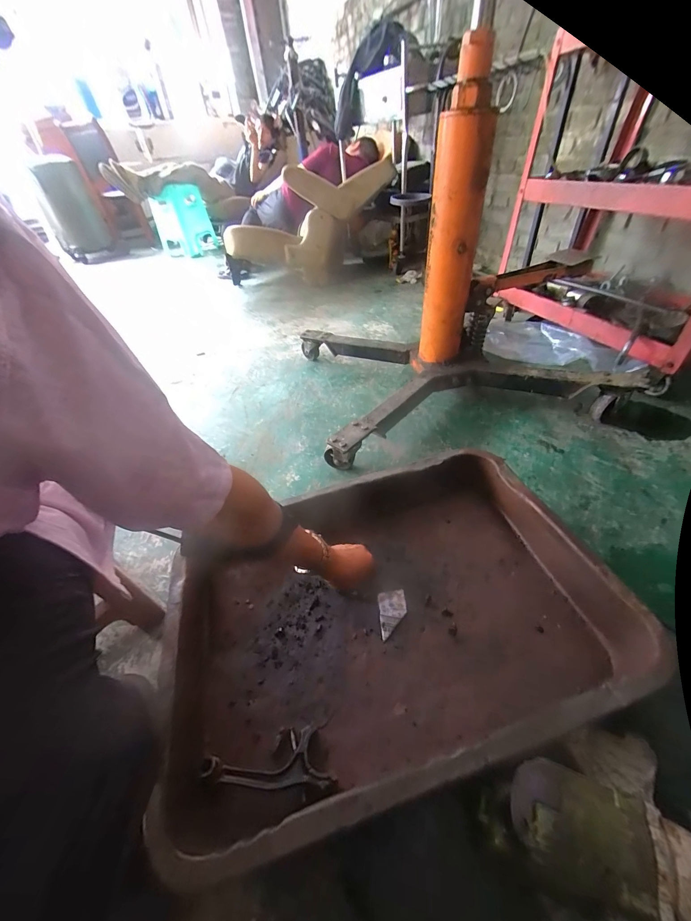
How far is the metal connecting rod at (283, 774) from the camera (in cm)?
42.0
